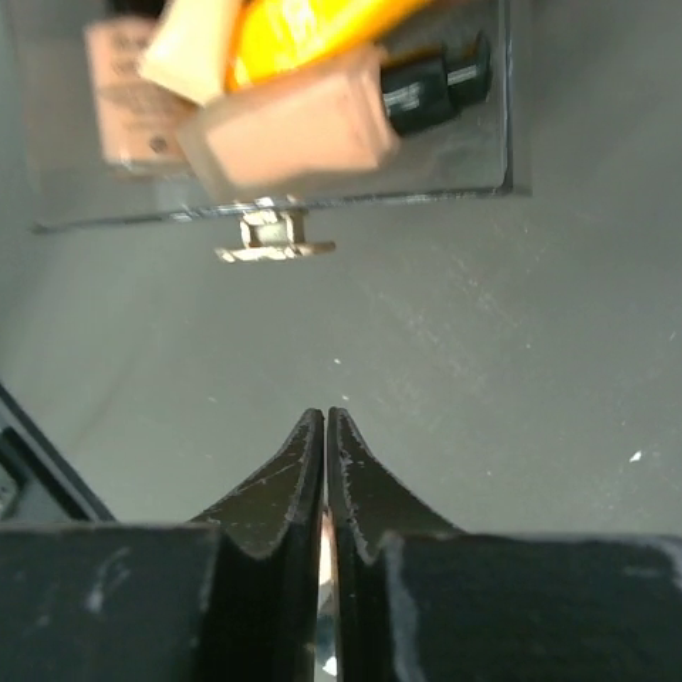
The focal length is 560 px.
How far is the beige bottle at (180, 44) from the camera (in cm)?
18.4
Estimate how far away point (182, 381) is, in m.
0.360
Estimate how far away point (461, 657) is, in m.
0.030
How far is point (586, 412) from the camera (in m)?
0.264
